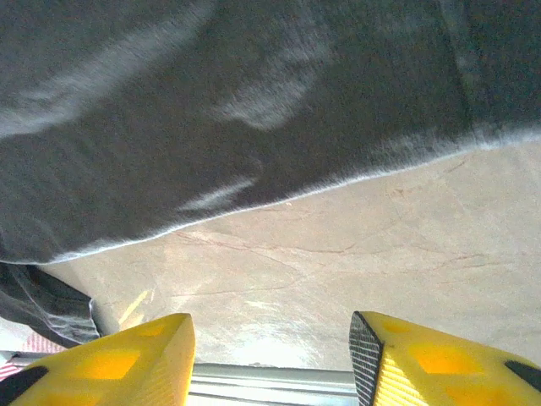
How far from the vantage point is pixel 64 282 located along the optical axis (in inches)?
11.59

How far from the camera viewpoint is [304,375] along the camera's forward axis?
25.7 cm

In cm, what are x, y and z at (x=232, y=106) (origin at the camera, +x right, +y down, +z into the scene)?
(-1.3, -3.7, 12.6)

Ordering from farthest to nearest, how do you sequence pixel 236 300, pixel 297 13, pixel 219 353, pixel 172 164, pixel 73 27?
pixel 219 353, pixel 236 300, pixel 172 164, pixel 73 27, pixel 297 13

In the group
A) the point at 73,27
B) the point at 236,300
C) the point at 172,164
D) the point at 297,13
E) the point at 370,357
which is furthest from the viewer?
the point at 236,300

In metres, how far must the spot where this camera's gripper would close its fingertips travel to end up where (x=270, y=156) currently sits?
0.068

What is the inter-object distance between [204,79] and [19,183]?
165 millimetres

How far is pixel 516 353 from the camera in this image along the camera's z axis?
16.2 centimetres

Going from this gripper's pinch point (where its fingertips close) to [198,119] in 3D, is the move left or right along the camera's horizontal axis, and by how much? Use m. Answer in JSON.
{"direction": "left", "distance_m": 0.029}

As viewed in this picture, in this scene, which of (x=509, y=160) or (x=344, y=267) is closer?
(x=509, y=160)

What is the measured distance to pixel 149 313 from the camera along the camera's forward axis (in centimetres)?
27.5

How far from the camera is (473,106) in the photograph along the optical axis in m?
0.099

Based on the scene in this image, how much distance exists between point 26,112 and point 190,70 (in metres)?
0.102

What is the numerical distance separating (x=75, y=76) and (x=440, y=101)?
5.62 inches

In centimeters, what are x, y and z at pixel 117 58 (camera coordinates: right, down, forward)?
(-5.8, -5.7, 12.9)

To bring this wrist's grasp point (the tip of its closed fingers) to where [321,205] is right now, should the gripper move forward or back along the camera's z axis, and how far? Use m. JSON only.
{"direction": "forward", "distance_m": 0.050}

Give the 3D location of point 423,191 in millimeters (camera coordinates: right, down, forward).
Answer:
(58, -5, 123)

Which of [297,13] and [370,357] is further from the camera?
[297,13]

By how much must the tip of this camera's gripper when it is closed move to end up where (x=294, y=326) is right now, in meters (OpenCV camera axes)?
(0.017, 0.044, 0.121)

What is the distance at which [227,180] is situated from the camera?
0.492 feet

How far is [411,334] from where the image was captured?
0.074m

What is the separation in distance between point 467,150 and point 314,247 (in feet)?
0.257

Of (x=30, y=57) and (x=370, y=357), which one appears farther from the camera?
(x=30, y=57)

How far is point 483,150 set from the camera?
0.106 meters

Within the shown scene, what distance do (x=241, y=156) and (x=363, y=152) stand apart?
0.162 feet

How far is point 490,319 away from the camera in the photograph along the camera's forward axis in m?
0.153
